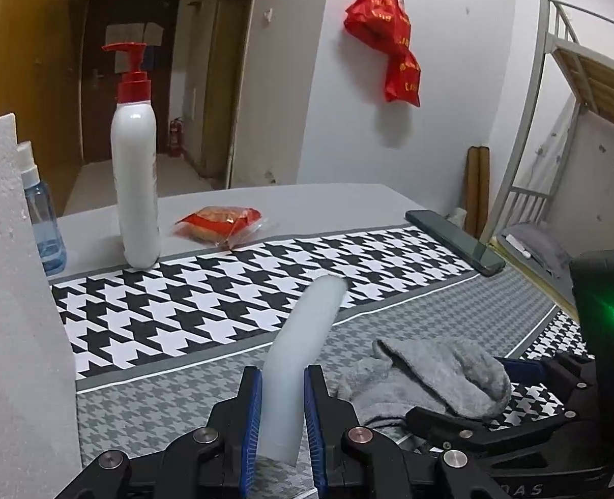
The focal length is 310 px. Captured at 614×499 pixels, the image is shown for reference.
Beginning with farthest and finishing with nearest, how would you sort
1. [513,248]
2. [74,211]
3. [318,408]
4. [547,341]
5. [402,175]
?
1. [74,211]
2. [402,175]
3. [513,248]
4. [547,341]
5. [318,408]

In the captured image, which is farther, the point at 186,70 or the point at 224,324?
the point at 186,70

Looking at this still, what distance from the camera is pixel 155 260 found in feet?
0.865

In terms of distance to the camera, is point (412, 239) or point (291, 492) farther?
point (412, 239)

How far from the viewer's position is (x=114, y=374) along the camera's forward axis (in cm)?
15.9

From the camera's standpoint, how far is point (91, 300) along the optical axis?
0.686 feet

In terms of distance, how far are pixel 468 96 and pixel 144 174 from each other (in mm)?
2108

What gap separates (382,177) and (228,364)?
5.245 ft

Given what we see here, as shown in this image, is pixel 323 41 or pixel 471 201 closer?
pixel 323 41

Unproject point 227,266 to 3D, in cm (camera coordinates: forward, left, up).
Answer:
(28.0, 7.2, -1.5)

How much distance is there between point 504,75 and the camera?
1739 mm

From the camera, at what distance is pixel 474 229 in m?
2.121

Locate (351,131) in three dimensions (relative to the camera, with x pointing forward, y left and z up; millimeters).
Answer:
(1396, -213, 559)

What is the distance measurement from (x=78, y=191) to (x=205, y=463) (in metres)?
2.955

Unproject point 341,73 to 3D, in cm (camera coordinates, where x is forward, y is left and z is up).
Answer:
(121.1, -16.2, 77.4)

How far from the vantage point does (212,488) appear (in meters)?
0.053

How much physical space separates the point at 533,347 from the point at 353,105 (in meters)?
1.308

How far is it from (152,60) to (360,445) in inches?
150.45

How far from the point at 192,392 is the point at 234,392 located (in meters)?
0.026

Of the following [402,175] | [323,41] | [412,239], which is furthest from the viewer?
[402,175]

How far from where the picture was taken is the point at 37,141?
3.966 ft

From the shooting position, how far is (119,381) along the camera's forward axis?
15.5cm

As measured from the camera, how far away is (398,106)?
1446 millimetres
